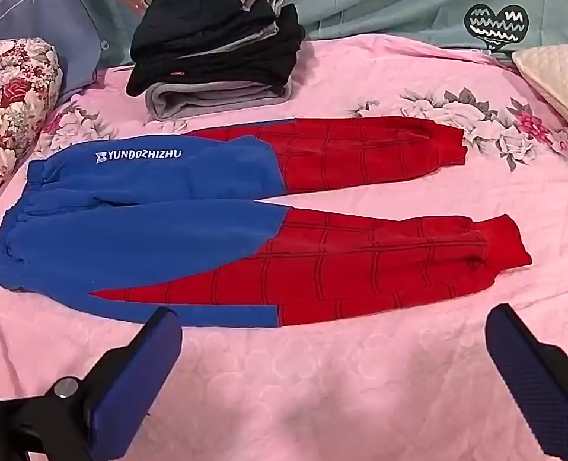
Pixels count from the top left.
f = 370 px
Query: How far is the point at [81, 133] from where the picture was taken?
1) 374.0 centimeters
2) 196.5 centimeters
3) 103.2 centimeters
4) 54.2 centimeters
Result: 4
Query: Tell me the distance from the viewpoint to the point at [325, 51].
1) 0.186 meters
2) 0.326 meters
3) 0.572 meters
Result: 3
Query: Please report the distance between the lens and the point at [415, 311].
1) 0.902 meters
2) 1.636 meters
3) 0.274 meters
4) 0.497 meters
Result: 3
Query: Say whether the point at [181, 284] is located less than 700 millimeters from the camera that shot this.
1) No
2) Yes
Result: 2
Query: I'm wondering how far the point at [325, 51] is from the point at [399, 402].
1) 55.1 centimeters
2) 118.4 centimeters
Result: 1
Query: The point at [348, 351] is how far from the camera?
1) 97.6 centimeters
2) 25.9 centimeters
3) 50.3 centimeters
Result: 2
